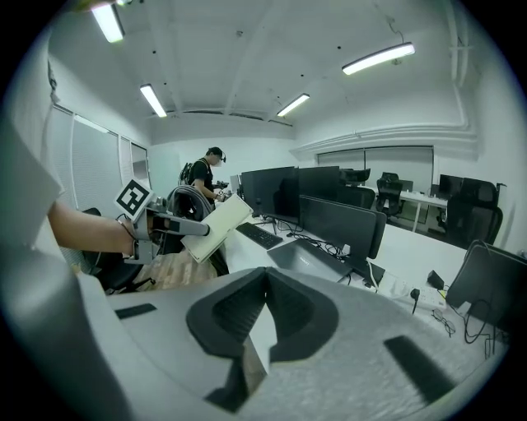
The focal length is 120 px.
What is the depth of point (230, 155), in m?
4.04
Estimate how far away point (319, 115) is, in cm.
338.3
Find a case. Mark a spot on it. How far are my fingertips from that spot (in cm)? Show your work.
Where the fingertips would meet: at (255, 264), depth ~ 10.7 cm
Case: at (216, 228), depth ~ 25.0 cm
Ahead = object depth - fingertip depth = 25.0 - 10.7 = 14.3 cm
Right of the fingertips ~ -9.3 cm
Down from the fingertips ~ -0.7 cm
Total distance = sqrt(ahead**2 + right**2 + down**2) = sqrt(14.3**2 + (-9.3)**2 + (-0.7)**2) = 17.1 cm
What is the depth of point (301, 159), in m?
5.02
